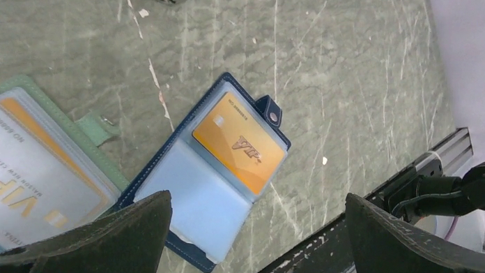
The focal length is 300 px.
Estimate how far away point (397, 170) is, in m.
0.480
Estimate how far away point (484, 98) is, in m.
0.636
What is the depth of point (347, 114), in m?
0.405
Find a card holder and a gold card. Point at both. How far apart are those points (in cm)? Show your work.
Card holder: at (217, 160), depth ≈ 26.5 cm
Gold card: at (230, 133), depth ≈ 27.3 cm
Offset across the image ≈ 2.7 cm
Depth offset = 27.3 - 26.5 = 0.8 cm
Total distance = sqrt(offset across the image^2 + depth offset^2) = sqrt(2.7^2 + 0.8^2) = 2.8 cm
